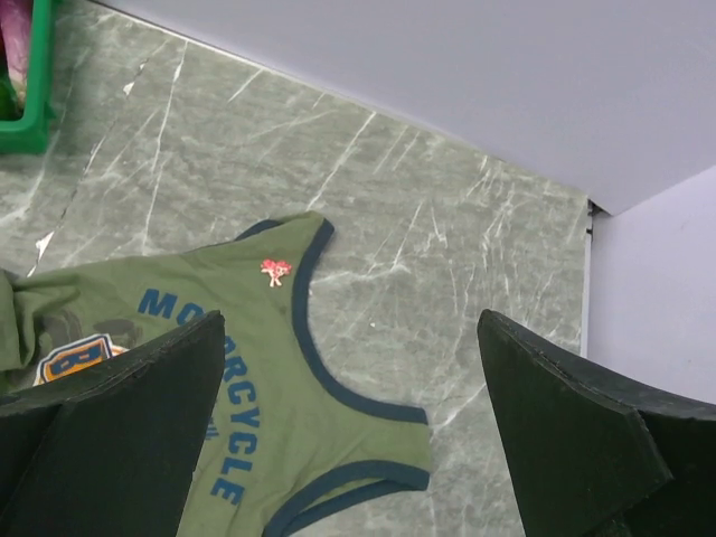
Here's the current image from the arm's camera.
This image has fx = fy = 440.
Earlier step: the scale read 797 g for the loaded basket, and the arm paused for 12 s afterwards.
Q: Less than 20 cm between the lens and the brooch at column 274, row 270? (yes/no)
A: no
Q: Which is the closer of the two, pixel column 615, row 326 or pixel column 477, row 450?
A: pixel column 477, row 450
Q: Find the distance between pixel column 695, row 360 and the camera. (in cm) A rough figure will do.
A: about 45 cm
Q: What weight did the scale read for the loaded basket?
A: 797 g
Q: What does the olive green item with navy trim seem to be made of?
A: It seems to be made of fabric.
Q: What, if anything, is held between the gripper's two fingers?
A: Nothing
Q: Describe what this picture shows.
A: A gripper's two dark fingers are open above a grey marble-patterned surface, where an olive green garment with navy trim and lettering lies with a small reddish-pink ornament on it, and part of a green container shows in the corner.
